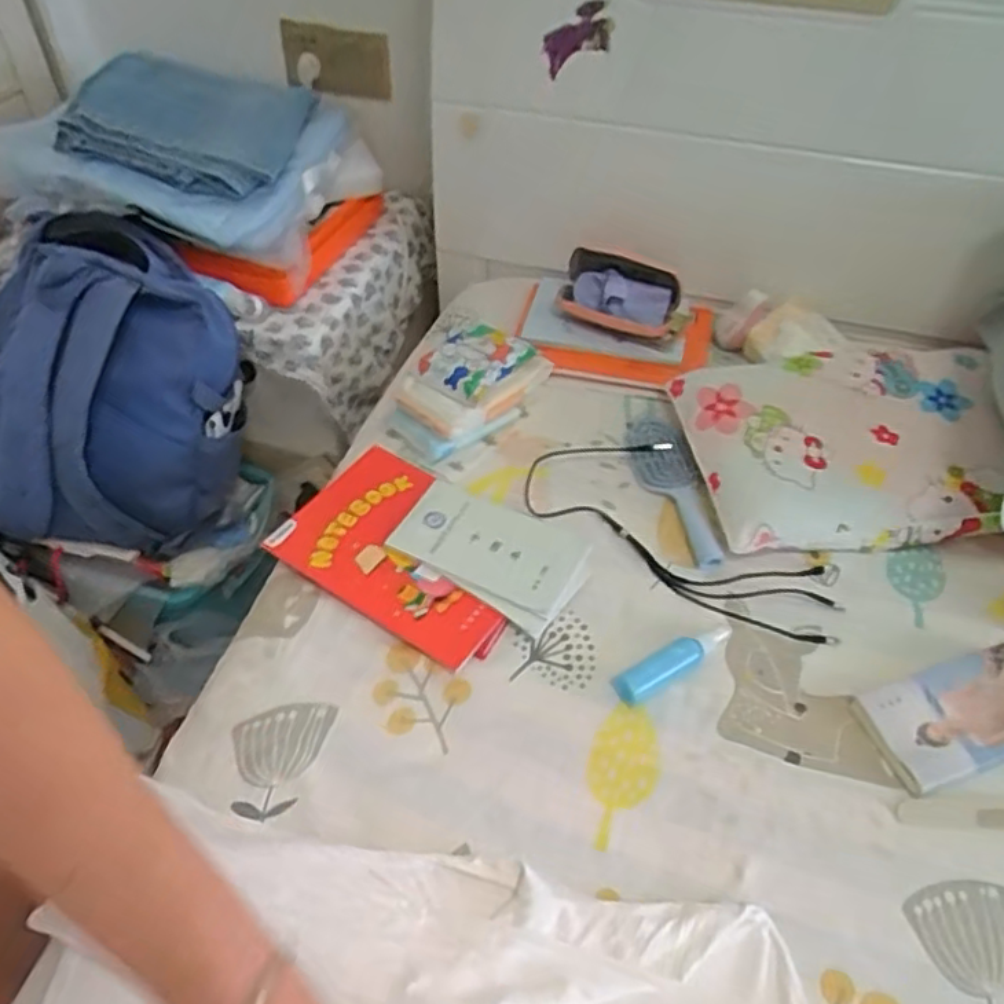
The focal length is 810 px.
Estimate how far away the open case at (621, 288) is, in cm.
107.9
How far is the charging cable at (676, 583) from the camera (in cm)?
89.2
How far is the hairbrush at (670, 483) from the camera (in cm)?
92.1
